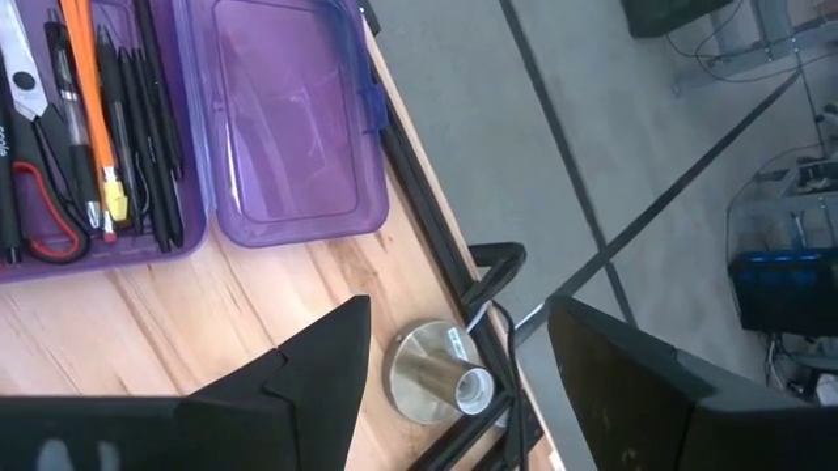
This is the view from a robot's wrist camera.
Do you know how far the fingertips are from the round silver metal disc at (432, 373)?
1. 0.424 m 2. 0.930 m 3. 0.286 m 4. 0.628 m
3.
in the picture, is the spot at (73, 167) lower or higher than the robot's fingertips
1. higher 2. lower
1.
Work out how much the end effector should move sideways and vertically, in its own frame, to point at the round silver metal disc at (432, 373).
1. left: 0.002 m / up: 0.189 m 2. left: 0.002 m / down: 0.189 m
2.
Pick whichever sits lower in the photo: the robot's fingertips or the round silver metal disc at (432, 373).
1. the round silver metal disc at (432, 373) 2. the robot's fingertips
1.
